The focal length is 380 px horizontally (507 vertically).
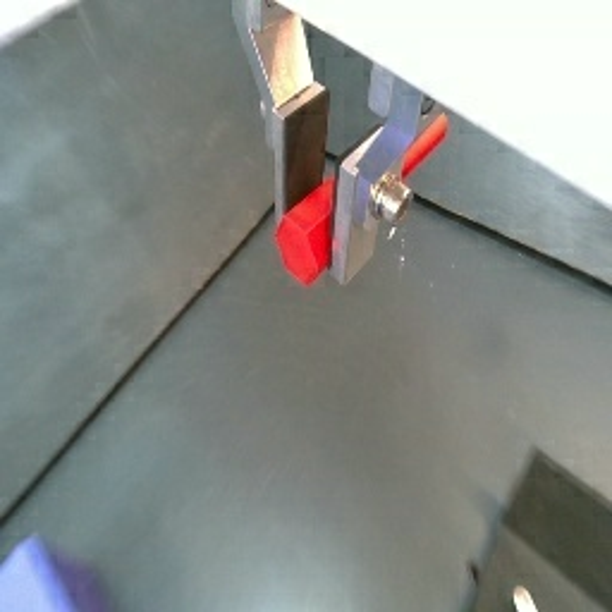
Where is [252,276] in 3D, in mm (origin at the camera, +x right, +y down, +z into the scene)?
(-44, -23, 356)

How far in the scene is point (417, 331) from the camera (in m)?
0.302

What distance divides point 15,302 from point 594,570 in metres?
0.394

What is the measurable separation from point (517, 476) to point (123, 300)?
312 mm

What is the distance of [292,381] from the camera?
0.296m

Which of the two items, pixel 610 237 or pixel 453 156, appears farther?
pixel 453 156

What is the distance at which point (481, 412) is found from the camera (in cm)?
26.3

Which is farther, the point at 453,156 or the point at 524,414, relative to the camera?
the point at 453,156

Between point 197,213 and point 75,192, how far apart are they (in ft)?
0.326

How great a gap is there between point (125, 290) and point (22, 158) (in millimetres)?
104

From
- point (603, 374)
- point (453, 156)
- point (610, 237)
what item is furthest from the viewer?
point (453, 156)

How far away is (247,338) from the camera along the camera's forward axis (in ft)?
1.059

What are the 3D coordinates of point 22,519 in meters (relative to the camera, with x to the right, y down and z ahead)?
(-0.203, 0.117, 0.273)

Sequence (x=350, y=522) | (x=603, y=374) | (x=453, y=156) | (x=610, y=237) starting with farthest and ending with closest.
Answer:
1. (x=453, y=156)
2. (x=610, y=237)
3. (x=603, y=374)
4. (x=350, y=522)

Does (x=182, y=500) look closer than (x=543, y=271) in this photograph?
Yes

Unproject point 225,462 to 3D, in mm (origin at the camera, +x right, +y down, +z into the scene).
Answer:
(-53, 84, 272)

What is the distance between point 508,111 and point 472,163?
0.311 m

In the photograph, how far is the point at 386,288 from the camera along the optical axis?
327 millimetres

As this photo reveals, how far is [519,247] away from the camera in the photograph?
32.4cm

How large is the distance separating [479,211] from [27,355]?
38.4cm

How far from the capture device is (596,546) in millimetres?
196

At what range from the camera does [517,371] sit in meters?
0.273

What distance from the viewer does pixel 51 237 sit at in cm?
29.2
